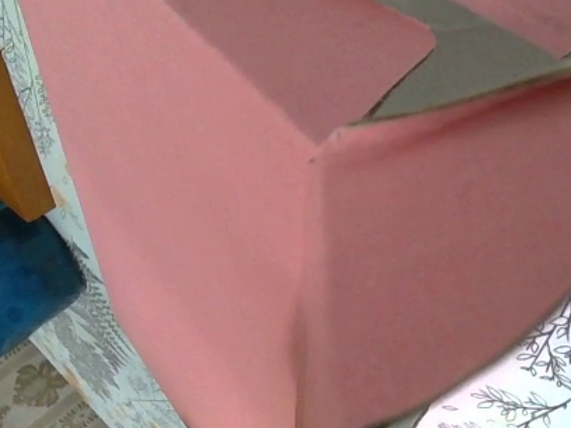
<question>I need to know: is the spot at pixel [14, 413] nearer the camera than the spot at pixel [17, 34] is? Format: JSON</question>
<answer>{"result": false}</answer>
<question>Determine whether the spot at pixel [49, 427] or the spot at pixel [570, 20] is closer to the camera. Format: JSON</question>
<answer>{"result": "spot at pixel [570, 20]"}</answer>
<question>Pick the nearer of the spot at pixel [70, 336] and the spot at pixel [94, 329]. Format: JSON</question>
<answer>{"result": "spot at pixel [94, 329]"}</answer>
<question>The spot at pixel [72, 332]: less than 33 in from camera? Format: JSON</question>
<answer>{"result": true}</answer>
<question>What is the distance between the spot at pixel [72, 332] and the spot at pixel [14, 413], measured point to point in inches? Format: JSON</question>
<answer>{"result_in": 12.1}</answer>
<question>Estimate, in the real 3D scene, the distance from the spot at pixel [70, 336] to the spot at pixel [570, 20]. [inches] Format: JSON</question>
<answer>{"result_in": 19.4}</answer>
